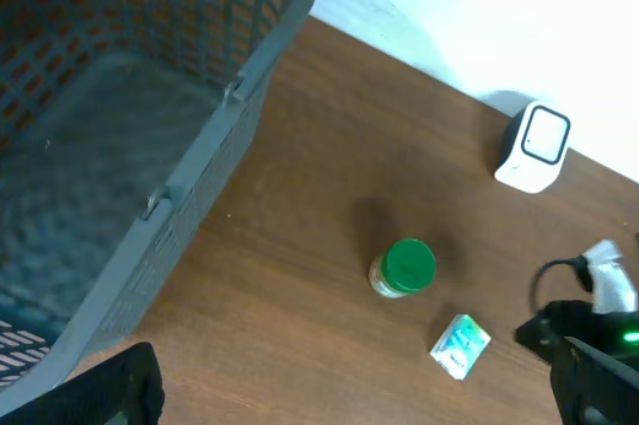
In the pointing direction, the distance still to close between the jaws and the jar is 35.1 cm.
For the fingers to line up with the jar, the hand should shift 5.3 cm to the right.
